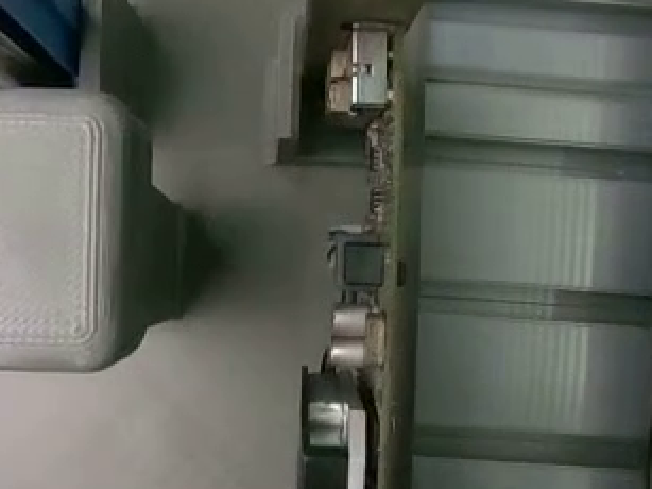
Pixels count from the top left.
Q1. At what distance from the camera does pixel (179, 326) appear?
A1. 8.7 inches

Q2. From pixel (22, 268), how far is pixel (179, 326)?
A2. 5.6 inches

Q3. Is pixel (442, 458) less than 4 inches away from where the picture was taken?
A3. no

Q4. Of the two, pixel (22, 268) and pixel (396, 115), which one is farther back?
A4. pixel (396, 115)

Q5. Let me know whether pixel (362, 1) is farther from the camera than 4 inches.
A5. yes

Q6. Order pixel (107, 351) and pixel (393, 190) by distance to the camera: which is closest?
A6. pixel (107, 351)

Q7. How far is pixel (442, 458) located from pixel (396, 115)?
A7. 4.7 inches

